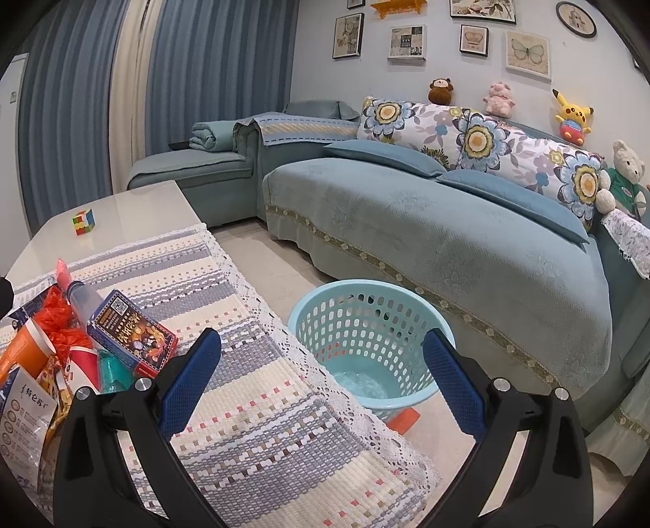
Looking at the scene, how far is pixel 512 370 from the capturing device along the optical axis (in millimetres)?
510

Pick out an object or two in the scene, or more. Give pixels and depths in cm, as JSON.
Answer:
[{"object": "light-blue perforated basket", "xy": [365, 345], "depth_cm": 54.5}]

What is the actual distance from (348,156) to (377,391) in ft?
3.626

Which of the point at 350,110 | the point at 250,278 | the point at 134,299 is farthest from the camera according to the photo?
the point at 350,110

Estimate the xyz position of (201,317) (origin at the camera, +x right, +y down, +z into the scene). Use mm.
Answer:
(-151, 66, 275)

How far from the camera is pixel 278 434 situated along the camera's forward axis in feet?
0.546

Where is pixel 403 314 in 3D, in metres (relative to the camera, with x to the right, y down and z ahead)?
(0.156, 0.102, 0.474)

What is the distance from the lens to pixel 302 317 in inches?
16.16

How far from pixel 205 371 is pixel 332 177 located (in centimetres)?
91.9

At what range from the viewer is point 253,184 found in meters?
1.360

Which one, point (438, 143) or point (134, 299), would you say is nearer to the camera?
point (134, 299)

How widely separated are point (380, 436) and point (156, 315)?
11.43 inches

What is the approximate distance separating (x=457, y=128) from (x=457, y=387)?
1.303m

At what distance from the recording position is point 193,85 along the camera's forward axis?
1563mm

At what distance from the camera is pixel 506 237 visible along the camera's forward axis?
0.532 meters

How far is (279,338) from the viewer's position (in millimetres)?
261

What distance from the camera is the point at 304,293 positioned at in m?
0.978

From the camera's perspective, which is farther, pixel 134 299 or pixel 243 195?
pixel 243 195
